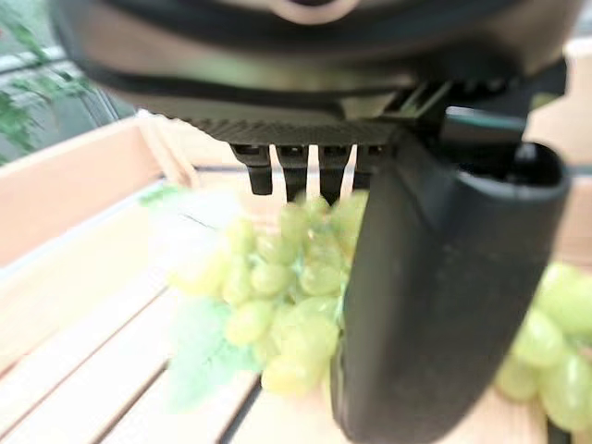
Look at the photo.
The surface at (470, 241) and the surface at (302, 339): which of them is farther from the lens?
the surface at (302, 339)
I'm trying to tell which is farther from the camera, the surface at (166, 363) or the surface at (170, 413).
the surface at (166, 363)
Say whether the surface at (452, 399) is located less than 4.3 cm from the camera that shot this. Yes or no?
no
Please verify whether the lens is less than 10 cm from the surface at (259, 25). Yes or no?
yes
